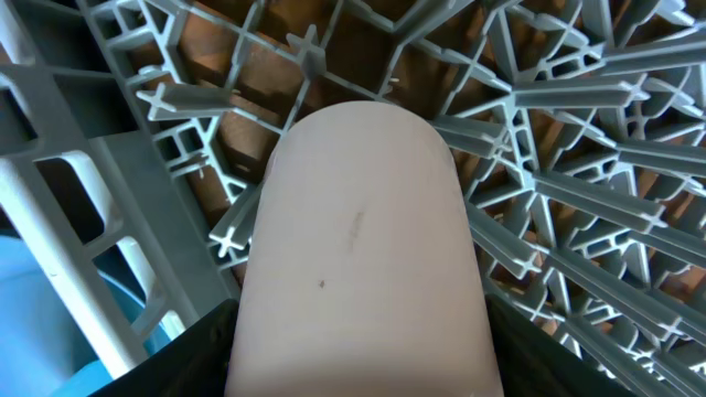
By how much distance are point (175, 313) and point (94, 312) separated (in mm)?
45

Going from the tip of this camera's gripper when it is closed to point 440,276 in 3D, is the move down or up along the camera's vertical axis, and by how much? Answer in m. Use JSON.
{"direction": "up", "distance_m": 0.018}

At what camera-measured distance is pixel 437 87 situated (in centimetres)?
20.7

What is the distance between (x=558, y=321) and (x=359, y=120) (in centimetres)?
22.6

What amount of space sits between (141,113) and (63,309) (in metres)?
0.136

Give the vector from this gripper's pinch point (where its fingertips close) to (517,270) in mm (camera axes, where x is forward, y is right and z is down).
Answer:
(49, 68, -5)

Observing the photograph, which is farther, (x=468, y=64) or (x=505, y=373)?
(x=468, y=64)

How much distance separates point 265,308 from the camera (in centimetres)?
7.4

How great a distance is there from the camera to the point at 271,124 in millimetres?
194

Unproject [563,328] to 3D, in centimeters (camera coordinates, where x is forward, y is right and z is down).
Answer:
(24.0, 14.4, 8.9)

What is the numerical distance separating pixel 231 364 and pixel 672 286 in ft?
0.996

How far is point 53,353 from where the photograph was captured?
22.8 centimetres

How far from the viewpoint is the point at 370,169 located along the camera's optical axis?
0.088 metres

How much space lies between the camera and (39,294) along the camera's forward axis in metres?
0.219

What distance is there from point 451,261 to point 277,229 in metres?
0.041

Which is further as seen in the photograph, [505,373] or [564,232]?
[564,232]

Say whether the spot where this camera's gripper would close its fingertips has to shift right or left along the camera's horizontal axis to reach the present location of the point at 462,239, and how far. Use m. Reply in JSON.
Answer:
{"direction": "right", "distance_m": 0.028}

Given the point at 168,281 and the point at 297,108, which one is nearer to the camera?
the point at 168,281

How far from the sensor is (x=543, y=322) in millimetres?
247

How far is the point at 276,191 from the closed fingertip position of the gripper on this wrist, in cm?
4.1

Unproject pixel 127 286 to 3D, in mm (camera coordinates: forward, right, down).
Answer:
(164, -102, 41)

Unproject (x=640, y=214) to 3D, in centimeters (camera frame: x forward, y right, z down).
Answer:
(14.2, 11.6, 0.7)

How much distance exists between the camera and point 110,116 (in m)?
0.184

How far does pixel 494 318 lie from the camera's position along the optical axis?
83mm

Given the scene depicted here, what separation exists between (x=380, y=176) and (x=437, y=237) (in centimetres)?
2.0

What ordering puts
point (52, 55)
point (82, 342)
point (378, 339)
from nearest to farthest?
point (378, 339) → point (52, 55) → point (82, 342)

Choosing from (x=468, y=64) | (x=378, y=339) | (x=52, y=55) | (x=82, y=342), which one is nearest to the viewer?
(x=378, y=339)
